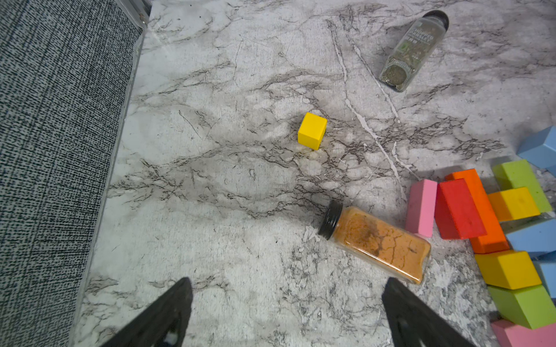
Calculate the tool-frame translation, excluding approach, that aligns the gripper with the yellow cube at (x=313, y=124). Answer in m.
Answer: Move the gripper 0.038 meters to the right and 0.032 meters up.
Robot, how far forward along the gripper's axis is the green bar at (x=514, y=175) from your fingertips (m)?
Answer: That'd be 0.139 meters.
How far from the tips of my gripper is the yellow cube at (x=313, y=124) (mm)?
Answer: About 190 millimeters from the yellow cube at (x=313, y=124).
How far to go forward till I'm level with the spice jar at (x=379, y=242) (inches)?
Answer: The spice jar at (x=379, y=242) is 3.2 inches ahead.
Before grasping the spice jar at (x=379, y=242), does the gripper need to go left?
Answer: no
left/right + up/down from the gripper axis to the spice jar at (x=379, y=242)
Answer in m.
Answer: The in-plane displacement from the gripper axis to the spice jar at (x=379, y=242) amounts to 0.095 meters to the right and 0.054 meters down.
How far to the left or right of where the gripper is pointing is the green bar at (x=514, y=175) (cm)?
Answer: Should be 26.8 centimeters to the right.
